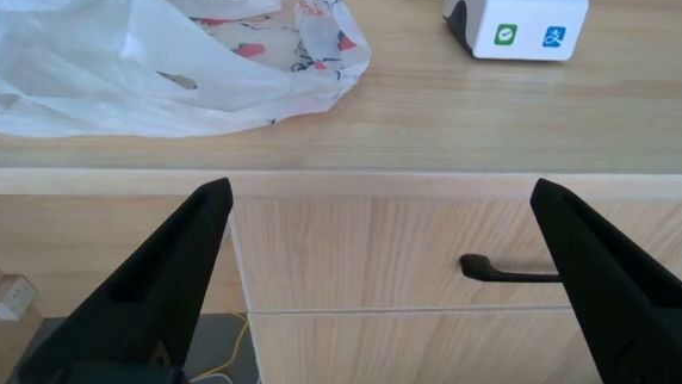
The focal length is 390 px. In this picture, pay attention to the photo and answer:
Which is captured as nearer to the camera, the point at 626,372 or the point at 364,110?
the point at 626,372

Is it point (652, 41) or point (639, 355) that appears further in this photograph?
point (652, 41)

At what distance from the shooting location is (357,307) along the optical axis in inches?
12.43

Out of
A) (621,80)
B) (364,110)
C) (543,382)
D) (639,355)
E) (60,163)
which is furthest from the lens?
(543,382)

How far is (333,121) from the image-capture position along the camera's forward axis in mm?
256

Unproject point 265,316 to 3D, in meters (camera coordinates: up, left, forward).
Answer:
(-0.104, 0.064, 0.320)

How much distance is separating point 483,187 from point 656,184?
11.2 centimetres

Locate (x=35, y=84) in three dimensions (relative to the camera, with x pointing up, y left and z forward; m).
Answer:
(0.061, 0.174, 0.224)

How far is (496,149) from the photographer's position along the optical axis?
241 mm

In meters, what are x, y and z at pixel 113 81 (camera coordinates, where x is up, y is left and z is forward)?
(0.058, 0.120, 0.207)

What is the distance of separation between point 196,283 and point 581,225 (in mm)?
103

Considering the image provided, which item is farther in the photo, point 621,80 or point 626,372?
point 621,80

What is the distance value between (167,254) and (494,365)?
1.340 ft

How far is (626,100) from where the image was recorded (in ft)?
0.998

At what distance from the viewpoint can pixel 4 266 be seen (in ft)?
3.077

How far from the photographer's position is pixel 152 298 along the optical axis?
0.079 metres

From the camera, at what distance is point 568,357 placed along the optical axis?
0.401 m

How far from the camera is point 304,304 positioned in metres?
0.310

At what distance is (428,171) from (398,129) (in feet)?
0.148

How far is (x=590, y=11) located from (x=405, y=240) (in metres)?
0.415

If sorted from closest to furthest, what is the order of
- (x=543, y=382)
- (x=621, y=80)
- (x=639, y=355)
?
(x=639, y=355), (x=621, y=80), (x=543, y=382)

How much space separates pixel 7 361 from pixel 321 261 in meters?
1.150

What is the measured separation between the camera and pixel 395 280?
294mm
